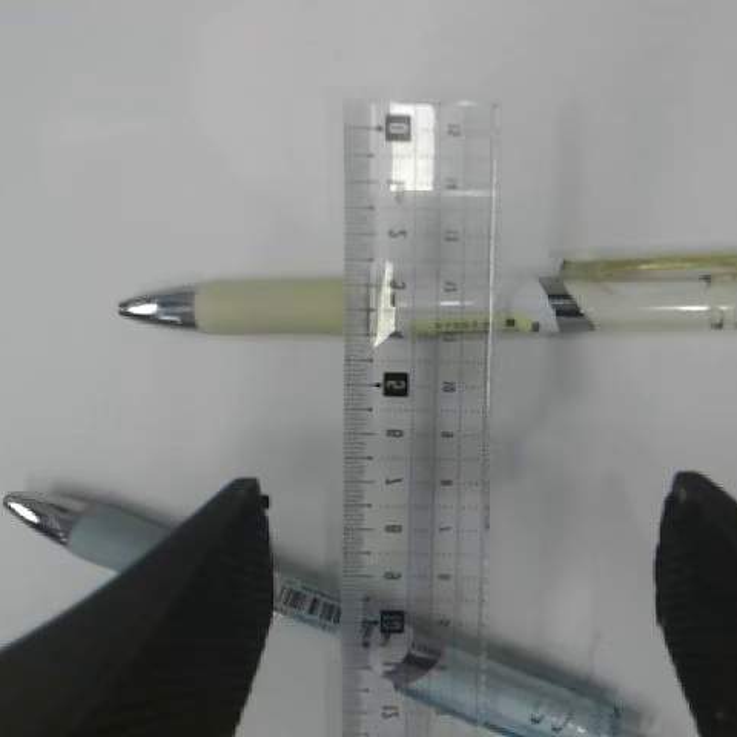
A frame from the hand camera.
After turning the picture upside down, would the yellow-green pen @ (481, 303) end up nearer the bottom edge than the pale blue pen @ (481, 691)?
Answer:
yes
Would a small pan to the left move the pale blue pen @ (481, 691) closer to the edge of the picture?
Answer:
yes
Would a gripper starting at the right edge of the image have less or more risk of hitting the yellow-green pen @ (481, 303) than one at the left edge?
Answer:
more
